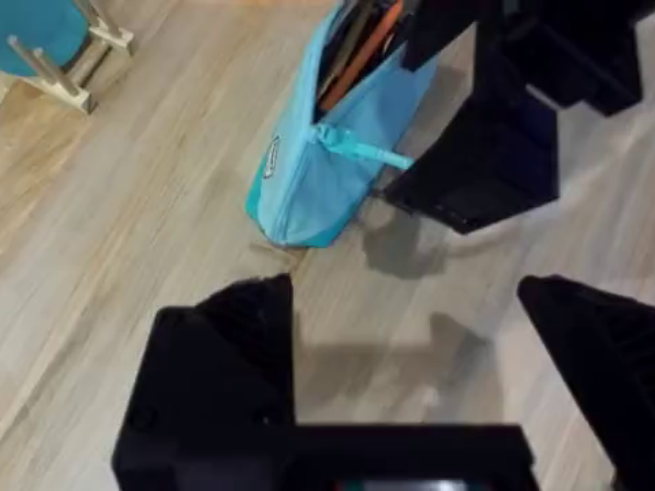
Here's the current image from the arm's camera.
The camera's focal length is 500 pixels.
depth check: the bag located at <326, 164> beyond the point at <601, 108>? yep
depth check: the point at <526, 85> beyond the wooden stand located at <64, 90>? nope
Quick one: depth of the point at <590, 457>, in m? 0.366 m
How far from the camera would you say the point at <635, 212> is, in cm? 41.3 cm
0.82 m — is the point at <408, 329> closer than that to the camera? yep
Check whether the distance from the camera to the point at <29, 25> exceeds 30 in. nope
